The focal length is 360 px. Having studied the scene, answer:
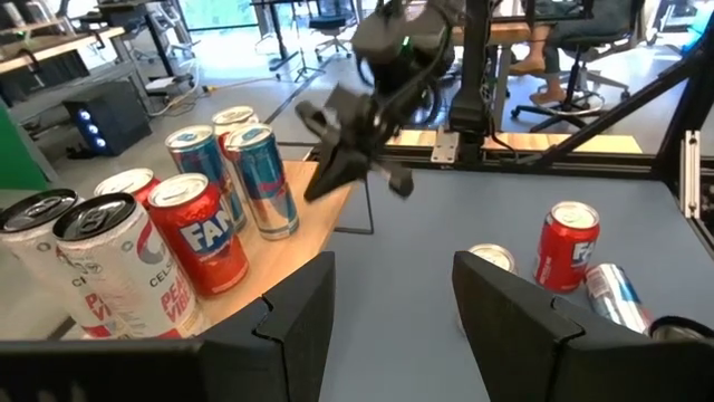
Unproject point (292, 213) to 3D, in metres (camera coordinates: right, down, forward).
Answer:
(-0.086, 0.012, 0.457)

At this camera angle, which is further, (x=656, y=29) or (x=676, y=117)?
(x=656, y=29)

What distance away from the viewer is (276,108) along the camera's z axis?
3.422 meters

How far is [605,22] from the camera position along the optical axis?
199.0cm

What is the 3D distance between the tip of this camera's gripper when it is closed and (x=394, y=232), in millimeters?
555

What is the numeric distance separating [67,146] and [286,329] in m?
3.974

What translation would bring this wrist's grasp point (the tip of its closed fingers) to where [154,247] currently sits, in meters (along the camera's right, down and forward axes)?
(-0.169, 0.014, 0.167)

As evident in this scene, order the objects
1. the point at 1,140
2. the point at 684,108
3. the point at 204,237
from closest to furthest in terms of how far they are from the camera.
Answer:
the point at 204,237 < the point at 684,108 < the point at 1,140

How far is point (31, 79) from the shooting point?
2.774m

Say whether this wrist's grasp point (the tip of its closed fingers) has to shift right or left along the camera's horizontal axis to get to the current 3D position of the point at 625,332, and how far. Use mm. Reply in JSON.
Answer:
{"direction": "right", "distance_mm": 34}

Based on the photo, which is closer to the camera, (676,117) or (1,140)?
(676,117)

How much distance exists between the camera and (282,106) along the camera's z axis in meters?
3.434

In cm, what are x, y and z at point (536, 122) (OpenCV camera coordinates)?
(129.5, -60.3, 265.2)

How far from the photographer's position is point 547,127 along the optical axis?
251.0cm

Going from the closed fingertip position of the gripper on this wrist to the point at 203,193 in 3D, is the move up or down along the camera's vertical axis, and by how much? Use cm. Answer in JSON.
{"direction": "up", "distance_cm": 2.9}

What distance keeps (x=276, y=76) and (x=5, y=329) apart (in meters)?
3.383

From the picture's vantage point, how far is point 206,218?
0.339 metres

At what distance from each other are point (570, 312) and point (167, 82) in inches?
175.28

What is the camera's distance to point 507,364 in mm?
75

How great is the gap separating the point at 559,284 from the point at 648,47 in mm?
4156

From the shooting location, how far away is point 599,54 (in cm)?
242.4

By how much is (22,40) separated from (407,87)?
11.726ft

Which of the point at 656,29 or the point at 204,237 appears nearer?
the point at 204,237

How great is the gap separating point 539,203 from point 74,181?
3.182 m

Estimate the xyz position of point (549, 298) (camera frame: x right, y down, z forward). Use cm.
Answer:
(3.8, 1.9, 7.3)

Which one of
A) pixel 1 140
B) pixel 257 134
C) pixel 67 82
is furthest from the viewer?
pixel 67 82

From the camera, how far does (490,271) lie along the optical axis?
8.9 centimetres
